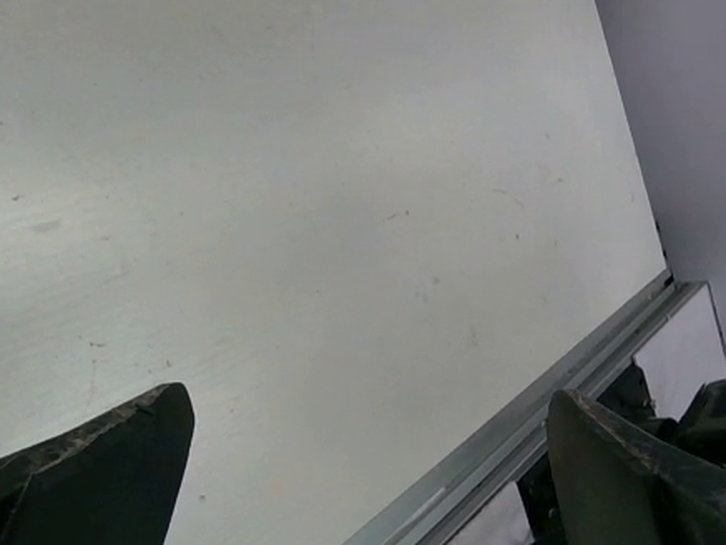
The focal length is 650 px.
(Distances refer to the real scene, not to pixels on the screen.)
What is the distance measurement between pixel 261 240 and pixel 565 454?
0.242m

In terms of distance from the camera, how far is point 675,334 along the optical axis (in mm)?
643

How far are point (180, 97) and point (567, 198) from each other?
340 mm

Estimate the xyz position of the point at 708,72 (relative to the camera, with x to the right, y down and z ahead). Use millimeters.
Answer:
(332, -192, 626)

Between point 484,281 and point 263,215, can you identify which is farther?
point 484,281

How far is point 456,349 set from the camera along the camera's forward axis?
433mm

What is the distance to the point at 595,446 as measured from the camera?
111 mm

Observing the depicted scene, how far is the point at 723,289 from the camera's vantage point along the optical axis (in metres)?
0.690

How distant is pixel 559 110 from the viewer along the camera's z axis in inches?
21.84

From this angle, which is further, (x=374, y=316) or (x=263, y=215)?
(x=374, y=316)

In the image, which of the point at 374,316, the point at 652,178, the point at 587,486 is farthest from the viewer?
the point at 652,178

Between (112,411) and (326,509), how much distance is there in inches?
9.79

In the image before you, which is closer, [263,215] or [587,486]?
[587,486]

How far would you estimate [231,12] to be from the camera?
35.7 cm

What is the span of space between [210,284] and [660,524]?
0.880ft

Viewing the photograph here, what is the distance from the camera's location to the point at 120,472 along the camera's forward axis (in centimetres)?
11.2

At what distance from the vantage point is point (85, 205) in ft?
0.959

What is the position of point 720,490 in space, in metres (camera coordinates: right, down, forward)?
(0.047, 0.029, 0.081)

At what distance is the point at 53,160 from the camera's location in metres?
0.286

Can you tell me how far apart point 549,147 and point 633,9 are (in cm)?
22.4

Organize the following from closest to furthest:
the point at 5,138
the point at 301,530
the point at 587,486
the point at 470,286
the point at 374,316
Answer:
the point at 587,486 → the point at 5,138 → the point at 301,530 → the point at 374,316 → the point at 470,286

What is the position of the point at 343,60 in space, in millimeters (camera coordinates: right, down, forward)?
(-11, -126, 403)

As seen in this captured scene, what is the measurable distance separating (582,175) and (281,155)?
0.311 m
